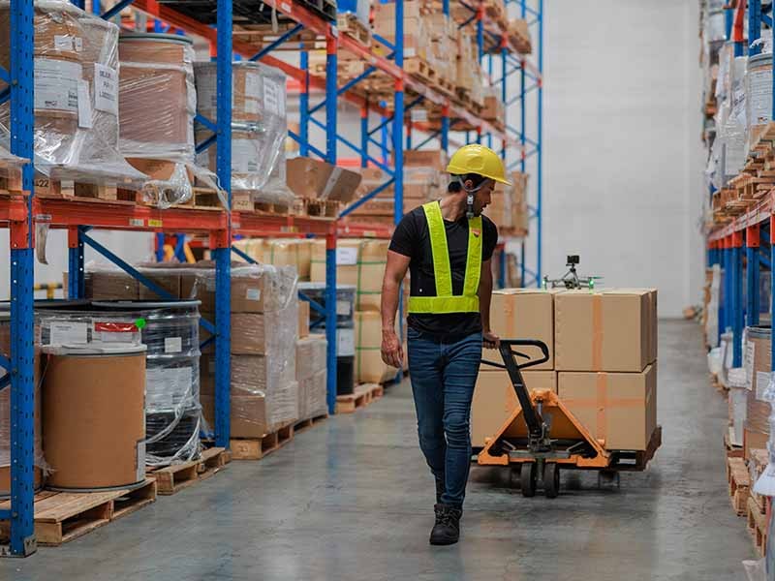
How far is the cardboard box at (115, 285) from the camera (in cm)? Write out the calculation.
Opposite edges: (87, 286), (139, 286)
Real size ≈ 35.6 cm
Size in pixels = 139 - 87 = 52 px
Focal length ≈ 1190 px
Distance = focal length × real size / size in pixels = 1190 × 35.6 / 52 = 814.7 cm
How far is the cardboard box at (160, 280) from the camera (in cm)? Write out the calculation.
Opposite edges: (138, 287), (180, 287)
Real size ≈ 28.6 cm
Size in pixels = 180 - 138 = 42 px
Distance = focal length × real size / size in pixels = 1190 × 28.6 / 42 = 810.3 cm
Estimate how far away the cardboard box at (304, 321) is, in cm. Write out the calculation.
Opposite edges: (303, 300), (303, 337)
Real size ≈ 29.7 cm
Size in pixels = 337 - 300 = 37 px
Distance = focal length × real size / size in pixels = 1190 × 29.7 / 37 = 955.2 cm
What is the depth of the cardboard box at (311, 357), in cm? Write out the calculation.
Opposite edges: (310, 333), (309, 377)
Real size ≈ 35.1 cm
Size in pixels = √((310 - 309)² + (377 - 333)²) = 44 px
Distance = focal length × real size / size in pixels = 1190 × 35.1 / 44 = 949.3 cm
